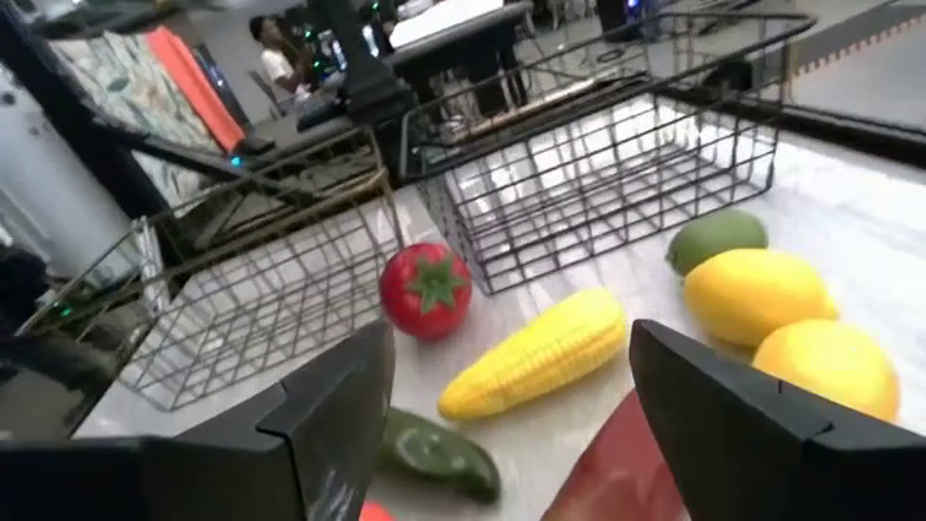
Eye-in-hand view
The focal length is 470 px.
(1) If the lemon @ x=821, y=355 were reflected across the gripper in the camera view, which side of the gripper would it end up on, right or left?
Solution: left
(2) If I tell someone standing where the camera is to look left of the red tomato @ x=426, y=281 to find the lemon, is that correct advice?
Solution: no
